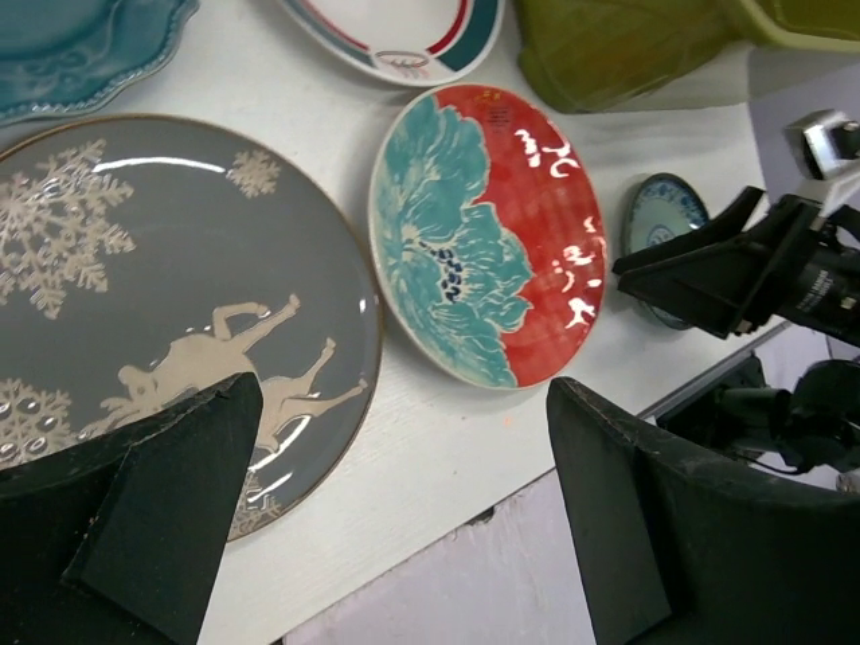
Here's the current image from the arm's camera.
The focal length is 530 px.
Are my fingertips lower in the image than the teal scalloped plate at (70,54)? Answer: yes
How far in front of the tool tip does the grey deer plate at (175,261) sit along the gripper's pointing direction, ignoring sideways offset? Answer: 11.6 cm
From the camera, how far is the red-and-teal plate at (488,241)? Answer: 38.3 cm
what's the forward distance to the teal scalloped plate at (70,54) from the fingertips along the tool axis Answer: 17.0 cm
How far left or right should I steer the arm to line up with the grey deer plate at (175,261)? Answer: 12.2 cm left
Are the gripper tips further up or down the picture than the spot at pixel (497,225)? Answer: down
